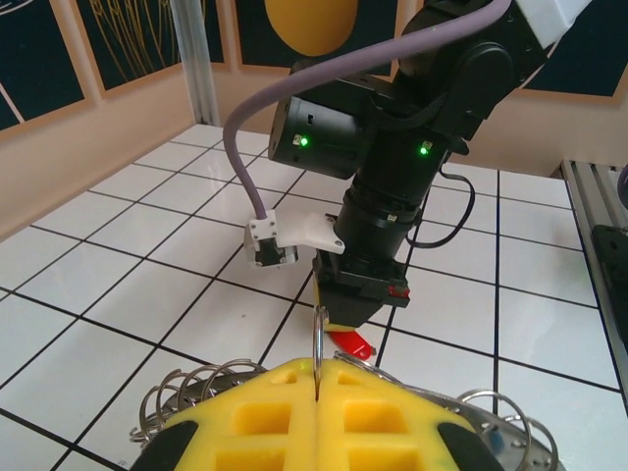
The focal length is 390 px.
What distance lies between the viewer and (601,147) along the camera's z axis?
2.108 feet

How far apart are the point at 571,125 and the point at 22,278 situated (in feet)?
2.715

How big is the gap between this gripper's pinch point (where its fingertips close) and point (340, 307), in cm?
23.6

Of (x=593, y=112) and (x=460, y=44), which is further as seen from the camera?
(x=593, y=112)

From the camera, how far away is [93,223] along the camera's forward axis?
532 millimetres

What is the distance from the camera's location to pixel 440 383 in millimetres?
334

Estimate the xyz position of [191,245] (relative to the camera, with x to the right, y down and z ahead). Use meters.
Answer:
(-0.152, 0.010, 0.490)

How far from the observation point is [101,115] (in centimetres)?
65.1

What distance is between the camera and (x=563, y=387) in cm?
32.9

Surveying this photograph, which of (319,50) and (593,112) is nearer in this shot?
(593,112)

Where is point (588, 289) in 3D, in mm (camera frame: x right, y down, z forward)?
(302, 57, 420)

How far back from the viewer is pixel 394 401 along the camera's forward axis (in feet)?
0.232

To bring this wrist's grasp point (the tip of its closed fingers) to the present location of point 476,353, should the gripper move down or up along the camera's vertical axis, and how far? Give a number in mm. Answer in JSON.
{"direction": "down", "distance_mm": 73}

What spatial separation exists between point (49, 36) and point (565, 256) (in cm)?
75.1

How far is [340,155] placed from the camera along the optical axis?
25.3 cm

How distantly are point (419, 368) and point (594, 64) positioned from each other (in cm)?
55.9

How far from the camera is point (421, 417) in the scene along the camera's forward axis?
65 mm

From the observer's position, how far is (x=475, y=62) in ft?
0.694

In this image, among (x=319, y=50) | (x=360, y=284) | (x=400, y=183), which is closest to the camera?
(x=400, y=183)

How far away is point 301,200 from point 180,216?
0.572 feet

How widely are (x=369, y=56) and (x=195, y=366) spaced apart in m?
0.298

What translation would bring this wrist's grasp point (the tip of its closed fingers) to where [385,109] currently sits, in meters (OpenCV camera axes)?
(0.044, -0.114, 0.146)

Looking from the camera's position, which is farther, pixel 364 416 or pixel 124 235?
pixel 124 235

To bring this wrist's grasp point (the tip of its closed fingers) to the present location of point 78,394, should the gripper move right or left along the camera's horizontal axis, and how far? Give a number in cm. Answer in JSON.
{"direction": "left", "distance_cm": 20.1}

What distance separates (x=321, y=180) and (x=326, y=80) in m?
0.446

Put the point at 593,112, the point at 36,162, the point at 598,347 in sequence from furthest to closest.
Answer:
the point at 593,112
the point at 36,162
the point at 598,347

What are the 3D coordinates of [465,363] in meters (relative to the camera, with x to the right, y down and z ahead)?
(0.139, 0.114, 0.349)
